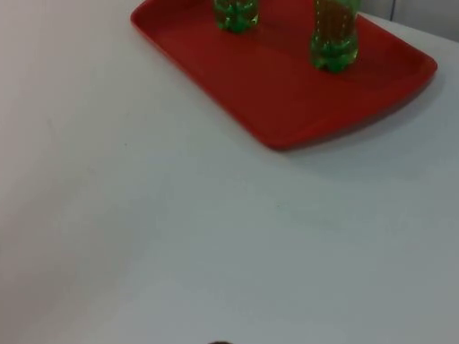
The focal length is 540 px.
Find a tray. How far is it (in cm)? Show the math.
Location: (256, 73)
Opposite edges: (187, 74), (432, 74)
Size in the image = 432 − 187 = 245 px
True size ≈ 29.0 cm
Distance from the camera = focal length × true size ÷ size in the image = 540 × 29.0 ÷ 245 = 63.9 cm
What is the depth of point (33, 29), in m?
0.766
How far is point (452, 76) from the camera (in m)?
0.668
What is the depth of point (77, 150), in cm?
59.3
